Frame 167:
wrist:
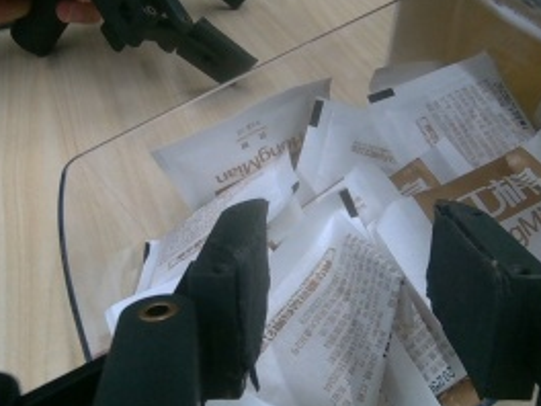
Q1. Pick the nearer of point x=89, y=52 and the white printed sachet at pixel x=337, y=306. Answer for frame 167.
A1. the white printed sachet at pixel x=337, y=306

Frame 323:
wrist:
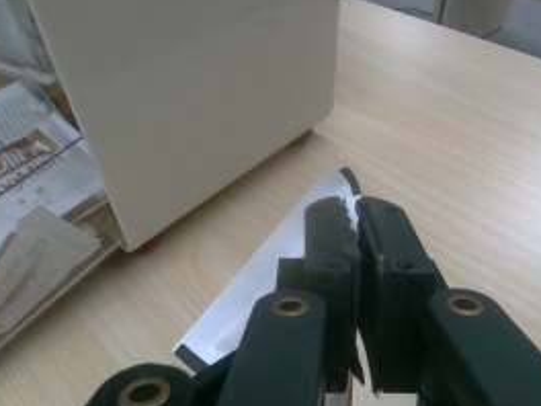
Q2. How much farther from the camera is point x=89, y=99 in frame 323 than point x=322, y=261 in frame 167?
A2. 0.04 m

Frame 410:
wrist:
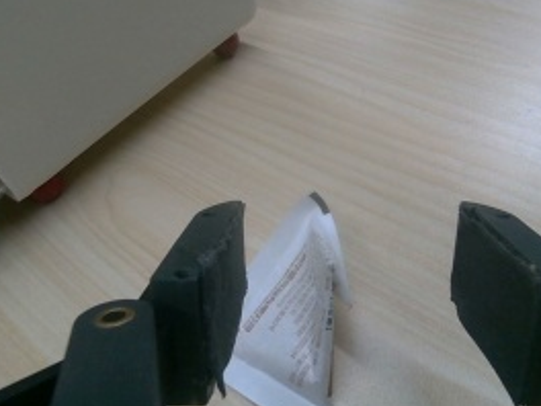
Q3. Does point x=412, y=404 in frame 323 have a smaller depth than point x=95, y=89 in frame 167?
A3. yes

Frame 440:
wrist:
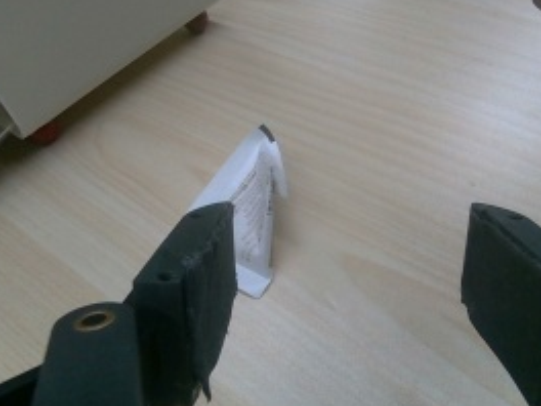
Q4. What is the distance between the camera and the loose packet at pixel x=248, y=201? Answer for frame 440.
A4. 0.18 m

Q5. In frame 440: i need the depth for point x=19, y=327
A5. 0.18 m

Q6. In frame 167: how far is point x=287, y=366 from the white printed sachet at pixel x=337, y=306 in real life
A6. 0.02 m

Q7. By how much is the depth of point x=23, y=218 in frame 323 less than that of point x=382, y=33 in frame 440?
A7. 0.12 m

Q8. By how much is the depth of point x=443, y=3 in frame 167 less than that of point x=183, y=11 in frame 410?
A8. 0.04 m

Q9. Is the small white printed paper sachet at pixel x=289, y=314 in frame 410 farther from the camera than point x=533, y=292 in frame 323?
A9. no

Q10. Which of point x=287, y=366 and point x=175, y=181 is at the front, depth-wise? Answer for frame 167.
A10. point x=287, y=366

